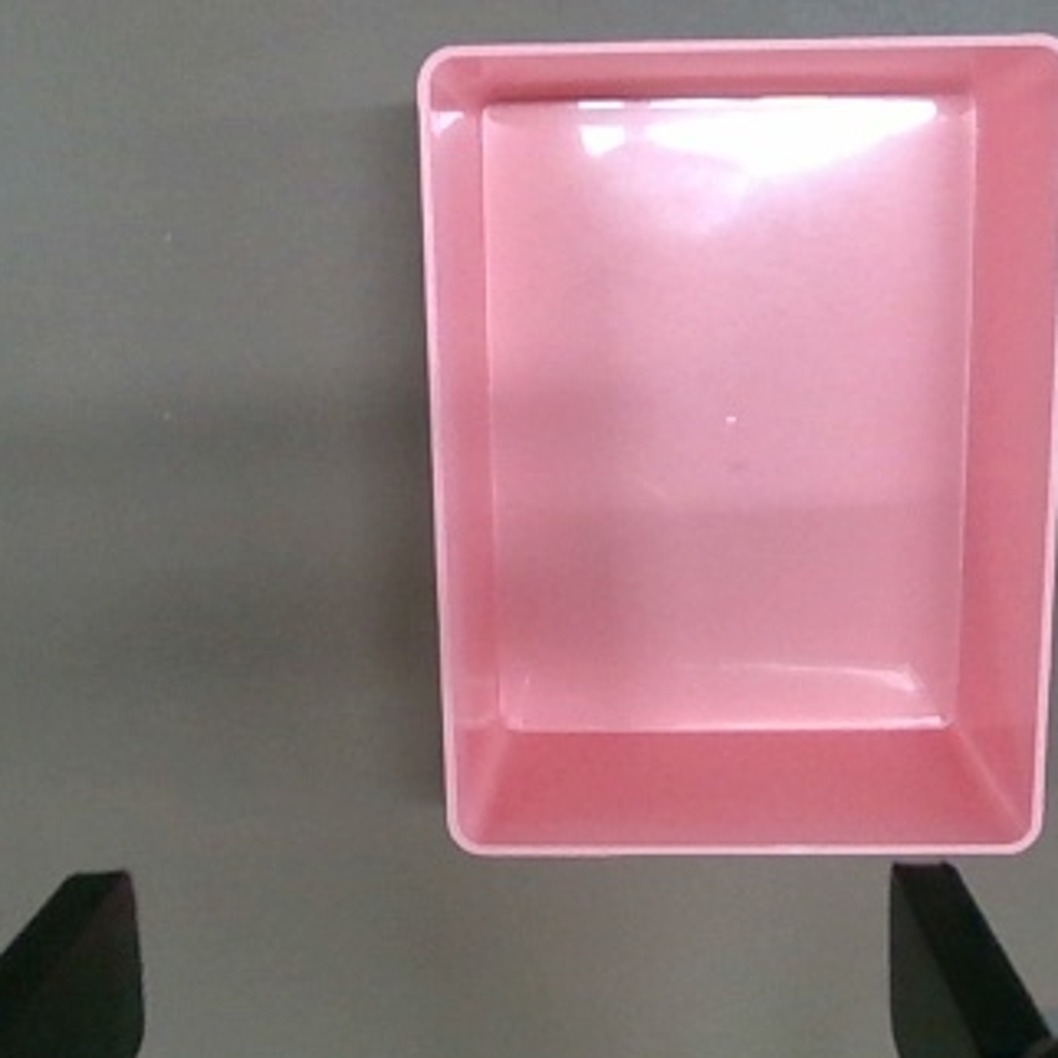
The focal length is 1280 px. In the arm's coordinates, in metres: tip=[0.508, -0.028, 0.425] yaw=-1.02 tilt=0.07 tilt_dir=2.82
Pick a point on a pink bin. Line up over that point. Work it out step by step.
Pink bin: at (747, 280)
Spot straight below the gripper: (619, 404)
Gap right in the picture ≈ 0.059 m
Gap up in the picture ≈ 0.055 m
Picture right, in the arm's axes = (cos(yaw), sin(yaw)) = (cos(-1.02), sin(-1.02)) = (0.523, -0.852)
Picture up, in the arm's axes = (-sin(yaw), cos(yaw)) = (0.852, 0.523)
Move = gap right * picture right + gap up * picture up = 0.059 * (0.523, -0.852) + 0.055 * (0.852, 0.523) = (0.078, -0.022) m
Goal = tip + move = (0.508, -0.028) + (0.078, -0.022) = (0.586, -0.050) m
Length of the move = sqrt(0.078^2 + (-0.022)^2) = 0.081 m
Already lined up (within 0.02 m)? 0.081 >= 0.02, so no
